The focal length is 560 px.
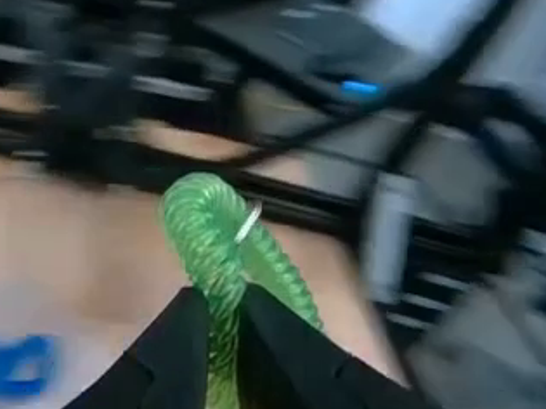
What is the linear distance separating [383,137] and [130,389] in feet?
2.185

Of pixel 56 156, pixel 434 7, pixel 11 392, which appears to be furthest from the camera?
pixel 434 7

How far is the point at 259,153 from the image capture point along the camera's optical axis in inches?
26.07

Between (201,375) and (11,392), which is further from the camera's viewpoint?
(11,392)

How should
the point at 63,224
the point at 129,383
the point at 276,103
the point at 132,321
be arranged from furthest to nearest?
the point at 276,103 → the point at 63,224 → the point at 132,321 → the point at 129,383

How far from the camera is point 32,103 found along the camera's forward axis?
65.8 cm

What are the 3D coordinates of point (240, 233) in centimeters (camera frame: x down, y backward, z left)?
(0.6, -12.0, 0.8)

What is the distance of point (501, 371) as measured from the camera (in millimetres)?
1941

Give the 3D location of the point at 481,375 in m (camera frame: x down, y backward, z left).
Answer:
(0.532, -1.875, -0.629)

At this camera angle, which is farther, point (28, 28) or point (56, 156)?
point (56, 156)

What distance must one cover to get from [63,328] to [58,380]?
5.2 cm

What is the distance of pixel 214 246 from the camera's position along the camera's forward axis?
0.362ft

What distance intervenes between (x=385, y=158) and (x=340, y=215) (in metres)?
0.103

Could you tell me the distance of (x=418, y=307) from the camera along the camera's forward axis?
871 mm

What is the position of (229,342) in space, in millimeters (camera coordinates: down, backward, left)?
(24, -98, 8)

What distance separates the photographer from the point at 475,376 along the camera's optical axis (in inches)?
73.14

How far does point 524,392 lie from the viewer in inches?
74.77

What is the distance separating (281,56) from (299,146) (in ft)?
1.443

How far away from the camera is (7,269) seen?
464 mm

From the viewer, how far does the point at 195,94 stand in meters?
0.438

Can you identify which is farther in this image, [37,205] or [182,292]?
[37,205]

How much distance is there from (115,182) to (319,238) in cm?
27.6

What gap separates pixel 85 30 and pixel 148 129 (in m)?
0.326
